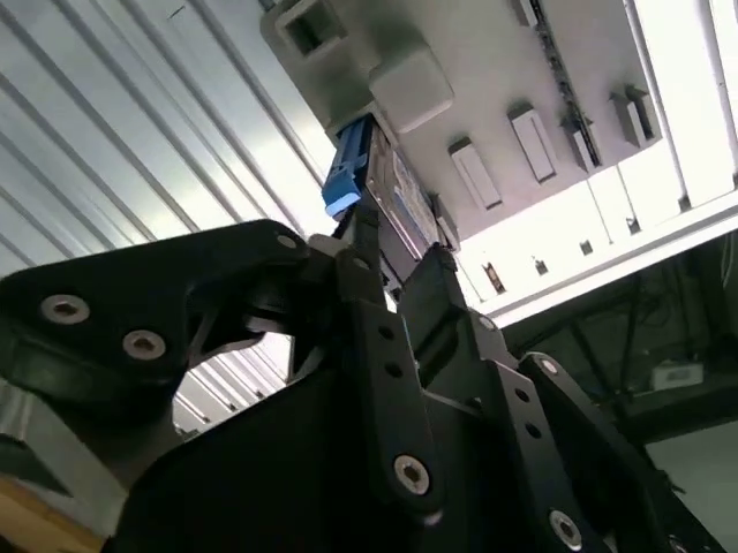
### I wonder if the spot at column 290, row 234 is further away from the camera than the disk at column 346, row 174. Return a boolean.
False

### Need depth of the spot at column 212, row 180 from the camera. Answer in a sentence.
Its depth is about 37.2 cm.

### From where the camera stands, is the spot at column 539, row 144 or the spot at column 662, row 280 closer? Answer in a sentence.
The spot at column 539, row 144 is the nearer one.

